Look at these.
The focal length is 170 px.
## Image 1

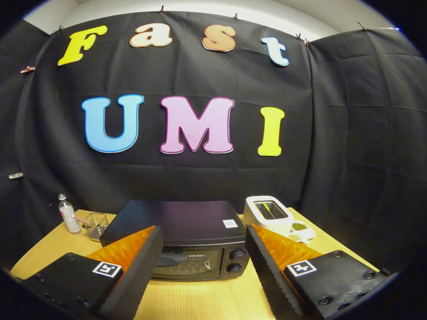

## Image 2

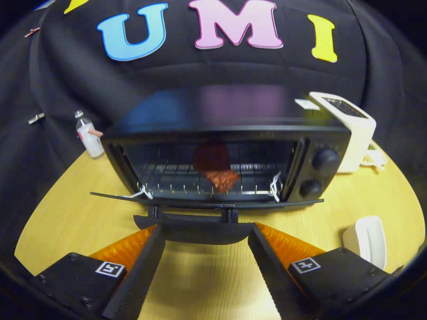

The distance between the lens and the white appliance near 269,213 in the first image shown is 50 centimetres.
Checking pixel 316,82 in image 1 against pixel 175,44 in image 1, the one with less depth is pixel 175,44 in image 1.
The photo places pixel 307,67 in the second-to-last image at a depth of 95 centimetres.
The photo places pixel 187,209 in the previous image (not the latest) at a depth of 45 centimetres.
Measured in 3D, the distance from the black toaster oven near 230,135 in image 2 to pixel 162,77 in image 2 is 58 centimetres.
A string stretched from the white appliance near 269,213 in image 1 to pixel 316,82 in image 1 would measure 109 centimetres.
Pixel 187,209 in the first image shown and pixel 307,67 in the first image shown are 131 centimetres apart.
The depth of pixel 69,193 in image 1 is 64 centimetres.
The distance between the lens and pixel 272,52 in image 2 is 53 centimetres.
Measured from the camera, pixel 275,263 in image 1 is 8 centimetres away.
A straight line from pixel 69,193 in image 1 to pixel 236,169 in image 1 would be 91 centimetres long.
